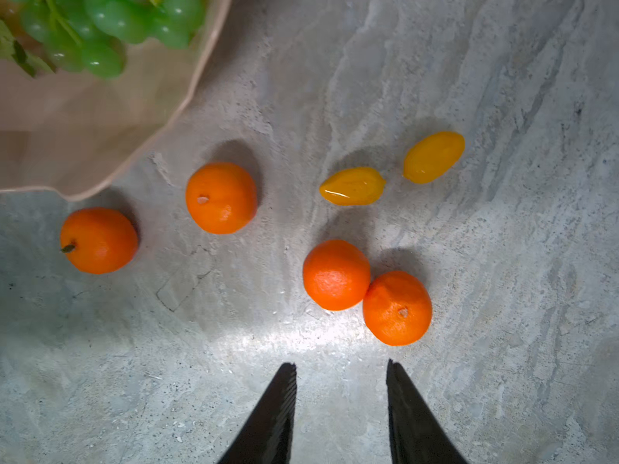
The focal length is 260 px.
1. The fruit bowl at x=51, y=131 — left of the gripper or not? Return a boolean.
True
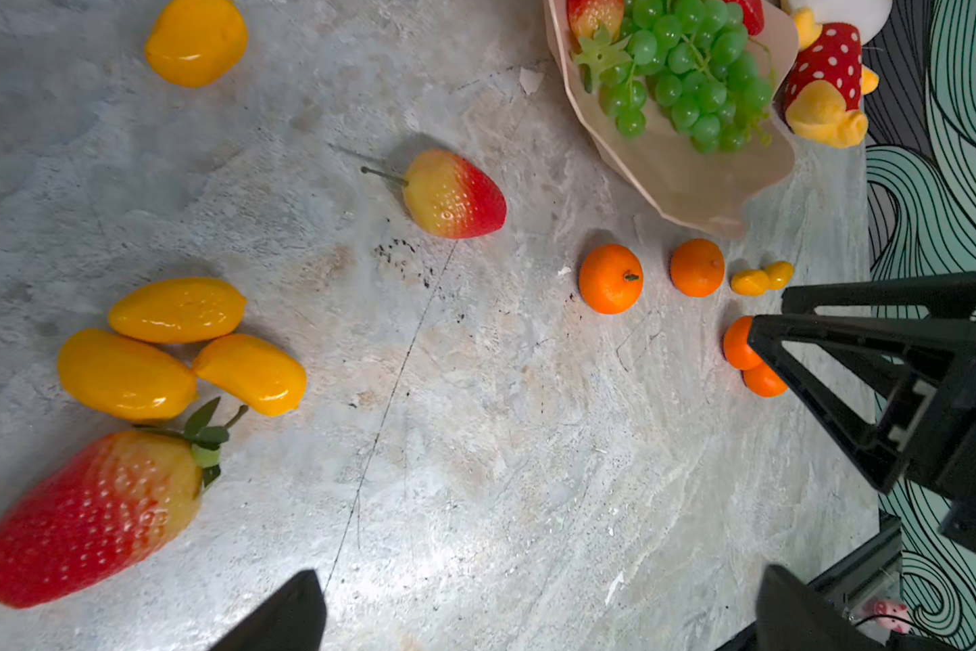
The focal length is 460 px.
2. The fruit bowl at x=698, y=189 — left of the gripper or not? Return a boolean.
False
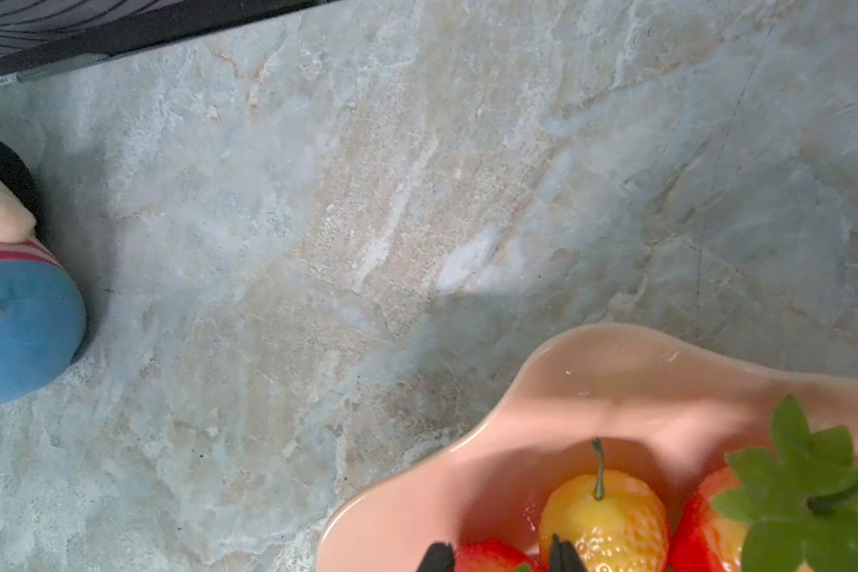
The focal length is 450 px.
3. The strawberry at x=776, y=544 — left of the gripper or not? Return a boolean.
False
